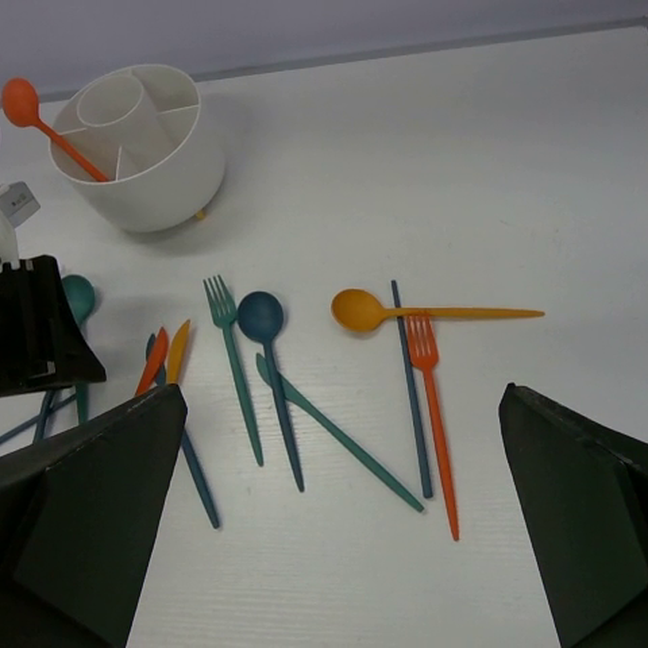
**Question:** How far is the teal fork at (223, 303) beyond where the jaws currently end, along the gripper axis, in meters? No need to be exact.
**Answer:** 0.25 meters

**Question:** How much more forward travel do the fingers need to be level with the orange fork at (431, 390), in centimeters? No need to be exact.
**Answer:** 15 centimeters

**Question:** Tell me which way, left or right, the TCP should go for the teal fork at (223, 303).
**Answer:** left

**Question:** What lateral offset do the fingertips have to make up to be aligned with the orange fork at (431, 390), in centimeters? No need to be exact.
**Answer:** 7 centimeters to the right

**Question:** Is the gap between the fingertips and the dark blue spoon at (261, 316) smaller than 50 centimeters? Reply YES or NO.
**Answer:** YES

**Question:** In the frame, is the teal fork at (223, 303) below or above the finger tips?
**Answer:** above

